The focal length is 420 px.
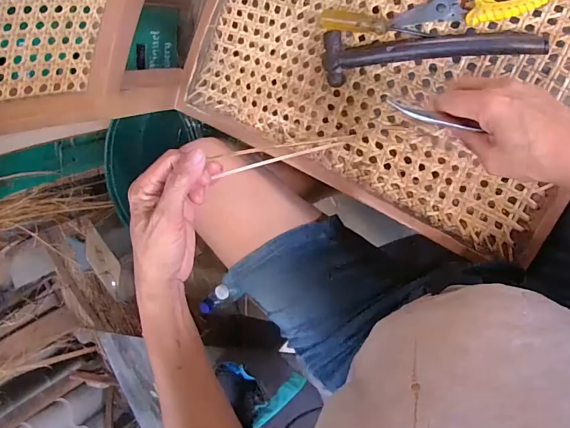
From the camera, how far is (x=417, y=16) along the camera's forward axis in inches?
14.35

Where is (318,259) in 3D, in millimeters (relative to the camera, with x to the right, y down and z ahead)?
(39, 51, 470)

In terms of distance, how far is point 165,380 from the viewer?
1.097ft

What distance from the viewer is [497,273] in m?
0.358

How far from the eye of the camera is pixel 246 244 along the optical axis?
50.4 cm

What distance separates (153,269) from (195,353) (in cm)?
8.8

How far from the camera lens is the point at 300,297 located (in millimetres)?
467

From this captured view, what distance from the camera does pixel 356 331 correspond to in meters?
0.458

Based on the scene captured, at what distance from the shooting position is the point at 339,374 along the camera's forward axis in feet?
1.527

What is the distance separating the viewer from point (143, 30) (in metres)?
1.027

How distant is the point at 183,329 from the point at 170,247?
3.29 inches

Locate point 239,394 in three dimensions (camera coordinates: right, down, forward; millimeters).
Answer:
(-111, 361, 799)

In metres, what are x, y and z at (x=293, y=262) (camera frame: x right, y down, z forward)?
(0.010, 0.054, 0.463)

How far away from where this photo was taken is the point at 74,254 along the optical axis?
1.950m
